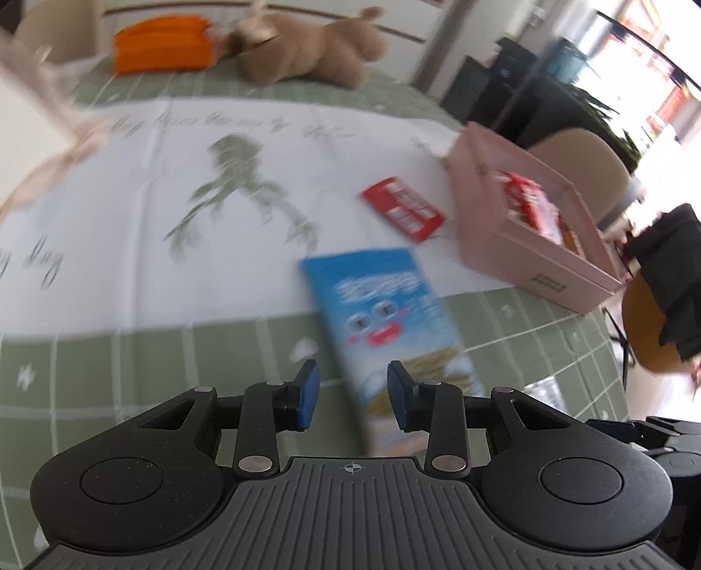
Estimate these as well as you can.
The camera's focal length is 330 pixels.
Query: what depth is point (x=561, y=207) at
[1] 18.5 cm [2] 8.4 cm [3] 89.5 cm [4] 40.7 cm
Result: [4] 40.7 cm
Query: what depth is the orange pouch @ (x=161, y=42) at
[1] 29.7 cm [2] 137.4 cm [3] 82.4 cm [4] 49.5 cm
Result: [1] 29.7 cm
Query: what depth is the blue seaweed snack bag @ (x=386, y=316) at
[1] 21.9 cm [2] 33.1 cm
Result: [1] 21.9 cm
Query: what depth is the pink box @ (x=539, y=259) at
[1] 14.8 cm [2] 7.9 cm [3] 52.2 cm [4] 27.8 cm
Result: [4] 27.8 cm
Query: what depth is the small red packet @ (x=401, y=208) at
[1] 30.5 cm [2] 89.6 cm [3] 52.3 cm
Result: [1] 30.5 cm
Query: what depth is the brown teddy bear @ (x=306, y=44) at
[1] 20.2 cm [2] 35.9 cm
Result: [2] 35.9 cm
